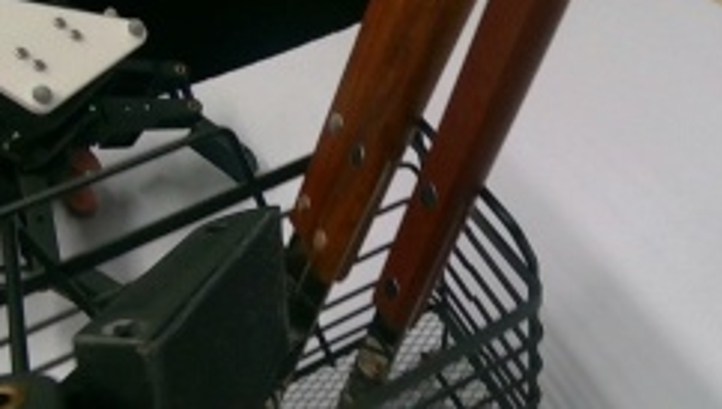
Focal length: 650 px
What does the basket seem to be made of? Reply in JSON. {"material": "metal wire"}
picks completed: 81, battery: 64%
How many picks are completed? 81 picks have been completed.
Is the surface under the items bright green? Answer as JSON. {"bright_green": false, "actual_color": "white"}
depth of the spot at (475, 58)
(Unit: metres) ~0.134 m
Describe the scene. Two wooden-handled utensils stand in a black wire basket on a white surface. Dark mechanical parts, some with visible screws, fill the left side and the lower foreground. The area behind the white surface at the top left is black.
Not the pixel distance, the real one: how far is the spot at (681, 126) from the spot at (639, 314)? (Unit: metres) ~0.133 m
